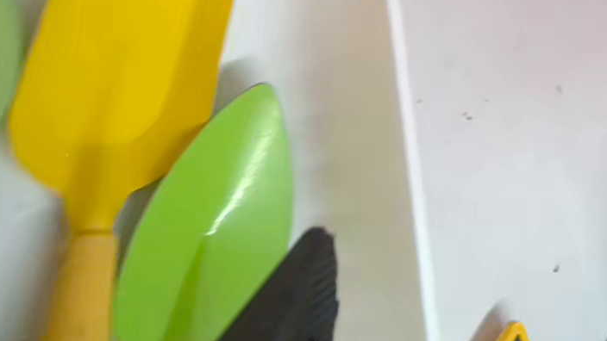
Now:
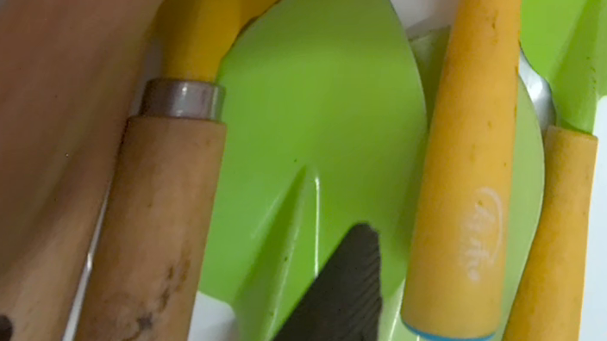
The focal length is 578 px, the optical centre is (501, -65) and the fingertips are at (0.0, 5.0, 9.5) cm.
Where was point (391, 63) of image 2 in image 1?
out of view
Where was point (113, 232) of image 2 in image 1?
out of view
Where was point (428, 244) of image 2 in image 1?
out of view
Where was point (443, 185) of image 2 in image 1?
out of view
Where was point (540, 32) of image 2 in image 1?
[136, 322]
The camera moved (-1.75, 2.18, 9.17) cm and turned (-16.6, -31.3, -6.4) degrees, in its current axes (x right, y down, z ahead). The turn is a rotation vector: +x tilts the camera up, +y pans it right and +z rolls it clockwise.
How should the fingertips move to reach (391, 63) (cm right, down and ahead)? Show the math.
In image 1: out of view, so can't triangulate
Estimated depth ≈ 15.8 cm
Right of the camera ≈ -3.0 cm
Down from the camera ≈ 3.3 cm
Offset = (right, down, depth) - fingertips = (-3.0, 3.3, 15.8) - (0.0, 5.0, 9.5) = (-3.0, -1.7, 6.3) cm
Between the fingers? no
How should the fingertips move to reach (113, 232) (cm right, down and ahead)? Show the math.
In image 1: out of view, so can't triangulate
Estimated depth ≈ 12.2 cm
Right of the camera ≈ -8.2 cm
Down from the camera ≈ 5.9 cm
Offset = (right, down, depth) - fingertips = (-8.2, 5.9, 12.2) - (0.0, 5.0, 9.5) = (-8.2, 0.9, 2.7) cm
Between the fingers? no
